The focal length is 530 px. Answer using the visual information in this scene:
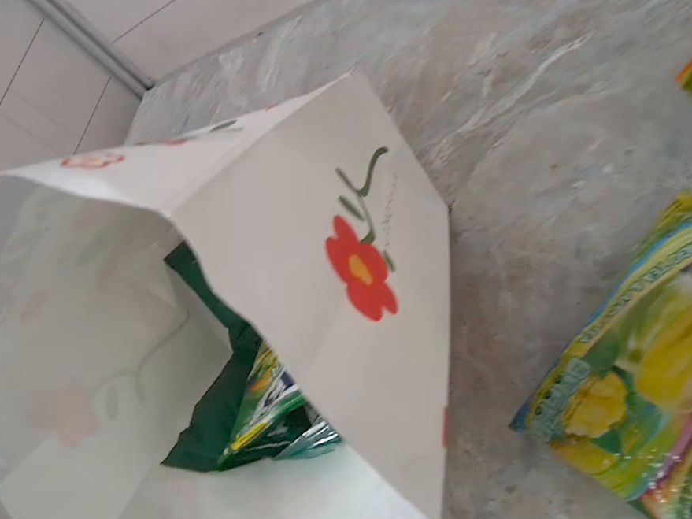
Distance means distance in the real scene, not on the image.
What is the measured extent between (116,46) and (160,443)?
73.1cm

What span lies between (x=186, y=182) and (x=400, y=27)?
0.43 meters

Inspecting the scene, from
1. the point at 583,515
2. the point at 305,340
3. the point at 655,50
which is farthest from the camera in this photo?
the point at 655,50

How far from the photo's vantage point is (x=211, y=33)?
759mm

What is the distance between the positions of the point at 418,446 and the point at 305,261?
0.215 feet

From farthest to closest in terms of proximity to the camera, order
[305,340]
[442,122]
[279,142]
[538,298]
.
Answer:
[442,122]
[538,298]
[279,142]
[305,340]

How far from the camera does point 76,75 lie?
808 mm

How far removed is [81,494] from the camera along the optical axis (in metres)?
0.23

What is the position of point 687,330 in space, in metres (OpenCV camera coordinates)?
(0.140, 0.030, 0.249)

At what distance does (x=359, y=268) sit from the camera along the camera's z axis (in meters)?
0.20

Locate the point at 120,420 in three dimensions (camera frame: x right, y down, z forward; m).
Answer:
(-0.126, 0.084, 0.270)

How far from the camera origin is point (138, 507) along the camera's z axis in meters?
0.25

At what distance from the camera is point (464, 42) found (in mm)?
458

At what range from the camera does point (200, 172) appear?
0.14 meters

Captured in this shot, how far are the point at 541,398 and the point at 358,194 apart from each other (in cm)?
13.0

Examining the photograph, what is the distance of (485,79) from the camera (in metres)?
0.43

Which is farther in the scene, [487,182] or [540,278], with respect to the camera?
[487,182]

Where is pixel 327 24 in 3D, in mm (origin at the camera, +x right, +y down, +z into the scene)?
(-28, -232, 599)

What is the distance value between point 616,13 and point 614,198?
5.13 inches

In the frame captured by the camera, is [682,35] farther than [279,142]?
Yes

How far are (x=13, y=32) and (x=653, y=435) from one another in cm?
87.8

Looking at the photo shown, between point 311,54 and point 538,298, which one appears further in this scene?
point 311,54

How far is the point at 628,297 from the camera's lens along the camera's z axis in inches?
10.60
